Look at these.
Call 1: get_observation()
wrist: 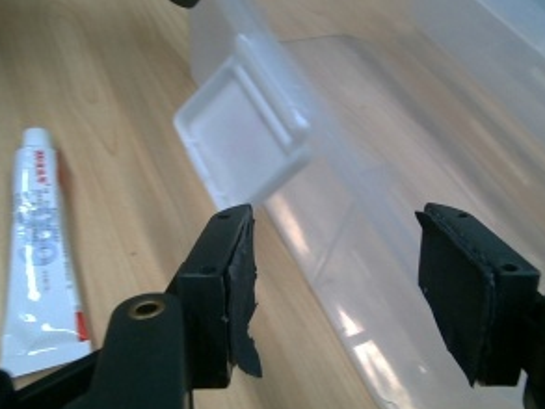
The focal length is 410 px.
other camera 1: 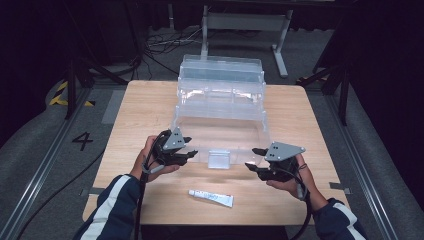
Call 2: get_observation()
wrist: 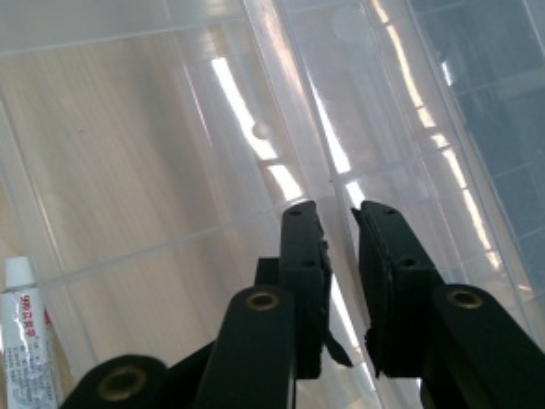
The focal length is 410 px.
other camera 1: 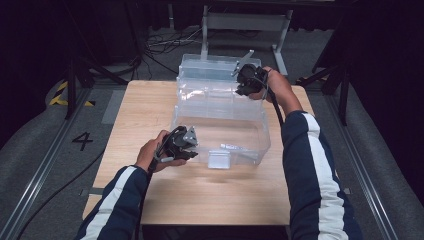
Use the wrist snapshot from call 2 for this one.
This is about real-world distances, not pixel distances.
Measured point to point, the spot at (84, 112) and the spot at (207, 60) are 0.09 metres apart.
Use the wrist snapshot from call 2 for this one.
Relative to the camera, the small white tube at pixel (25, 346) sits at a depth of 0.22 metres.
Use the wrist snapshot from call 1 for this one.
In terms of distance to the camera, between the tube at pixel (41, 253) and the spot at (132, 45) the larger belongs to the spot at (132, 45).
